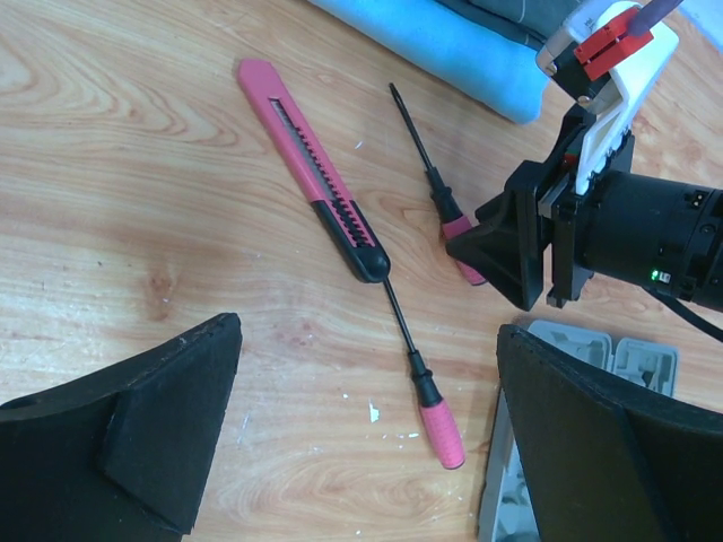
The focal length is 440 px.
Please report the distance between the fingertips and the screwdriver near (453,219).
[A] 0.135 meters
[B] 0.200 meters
B

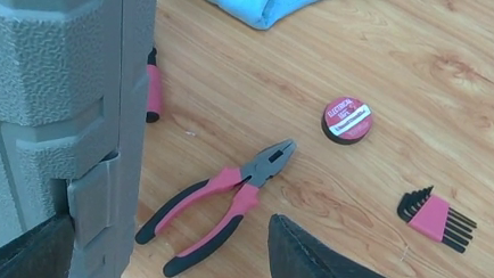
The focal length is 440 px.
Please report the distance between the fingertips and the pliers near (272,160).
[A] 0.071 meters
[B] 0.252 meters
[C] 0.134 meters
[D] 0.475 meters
B

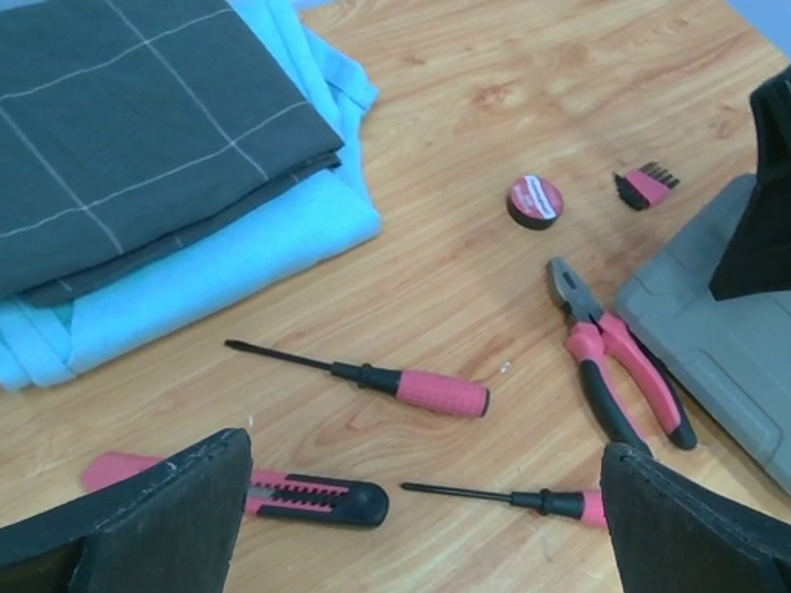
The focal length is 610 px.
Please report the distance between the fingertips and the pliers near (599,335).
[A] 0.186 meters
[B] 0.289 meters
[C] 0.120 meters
B

